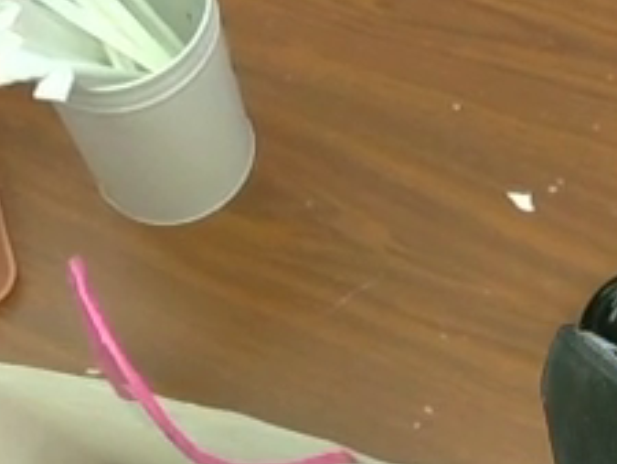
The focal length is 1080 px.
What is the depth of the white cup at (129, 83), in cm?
60.8
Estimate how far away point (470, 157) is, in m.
0.68
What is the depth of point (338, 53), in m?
0.73
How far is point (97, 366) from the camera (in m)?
0.65
